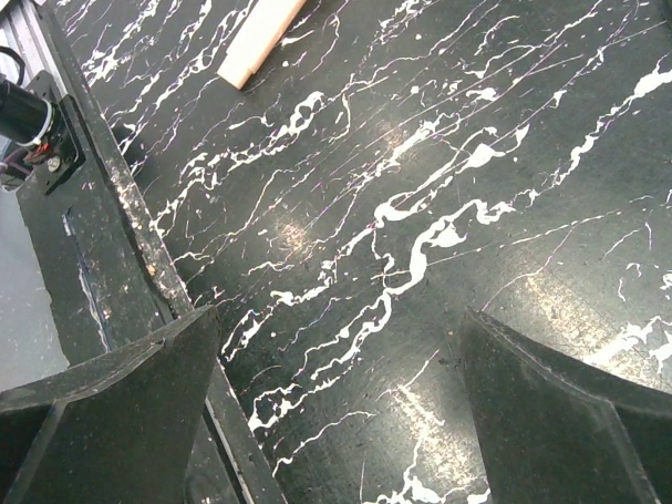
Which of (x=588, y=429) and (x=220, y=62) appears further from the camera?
(x=220, y=62)

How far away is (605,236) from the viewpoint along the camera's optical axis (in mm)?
254

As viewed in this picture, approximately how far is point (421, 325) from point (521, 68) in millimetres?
194

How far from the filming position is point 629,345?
23.5 centimetres

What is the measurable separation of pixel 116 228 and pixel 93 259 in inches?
1.62

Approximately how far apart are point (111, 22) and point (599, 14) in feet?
1.827

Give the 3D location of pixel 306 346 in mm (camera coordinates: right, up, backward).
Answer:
(-22, -69, -319)

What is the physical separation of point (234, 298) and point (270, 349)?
57 millimetres

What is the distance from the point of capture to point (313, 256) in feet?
1.105

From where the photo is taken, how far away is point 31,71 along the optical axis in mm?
624

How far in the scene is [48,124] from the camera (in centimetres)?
52.9

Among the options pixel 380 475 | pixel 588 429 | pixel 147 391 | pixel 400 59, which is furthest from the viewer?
pixel 400 59

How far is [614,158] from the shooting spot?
0.863 feet

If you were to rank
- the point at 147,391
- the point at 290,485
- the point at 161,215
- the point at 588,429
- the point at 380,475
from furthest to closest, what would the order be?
1. the point at 161,215
2. the point at 290,485
3. the point at 380,475
4. the point at 147,391
5. the point at 588,429

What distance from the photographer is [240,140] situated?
0.404 m

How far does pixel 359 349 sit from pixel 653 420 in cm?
25.1

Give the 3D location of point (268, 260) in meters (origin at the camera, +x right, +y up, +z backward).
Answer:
(-0.055, -0.007, -0.355)

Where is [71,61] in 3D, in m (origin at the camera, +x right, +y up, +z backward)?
(-0.353, 0.254, -0.582)

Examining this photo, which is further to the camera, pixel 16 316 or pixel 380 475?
pixel 16 316

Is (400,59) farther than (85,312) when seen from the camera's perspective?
No

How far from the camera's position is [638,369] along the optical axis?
0.230 meters

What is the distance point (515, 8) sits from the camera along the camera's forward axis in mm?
319

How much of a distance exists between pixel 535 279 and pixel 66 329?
43.8cm
